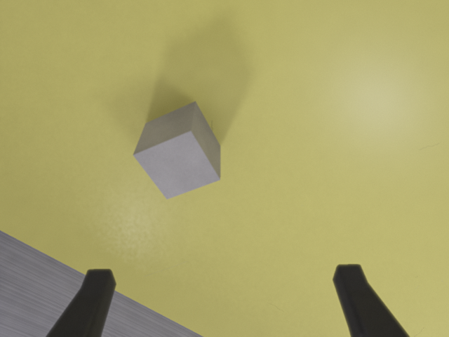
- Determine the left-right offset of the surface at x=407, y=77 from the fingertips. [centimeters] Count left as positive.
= -11.4
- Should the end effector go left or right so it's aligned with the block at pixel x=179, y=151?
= left
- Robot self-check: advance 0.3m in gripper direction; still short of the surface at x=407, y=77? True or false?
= false
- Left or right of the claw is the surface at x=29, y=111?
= left
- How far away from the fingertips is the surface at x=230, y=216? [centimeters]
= 15.9
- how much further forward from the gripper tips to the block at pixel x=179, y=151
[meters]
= 0.087
